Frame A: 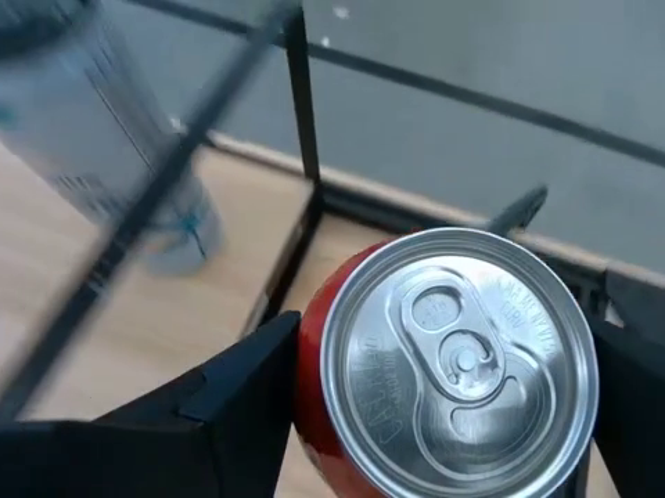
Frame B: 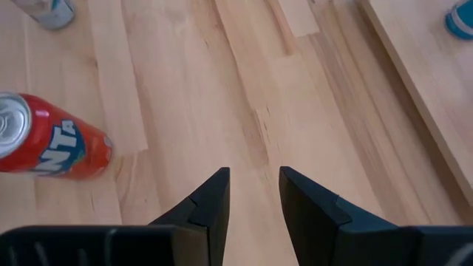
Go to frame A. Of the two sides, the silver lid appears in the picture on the right.
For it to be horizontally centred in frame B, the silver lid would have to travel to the right.
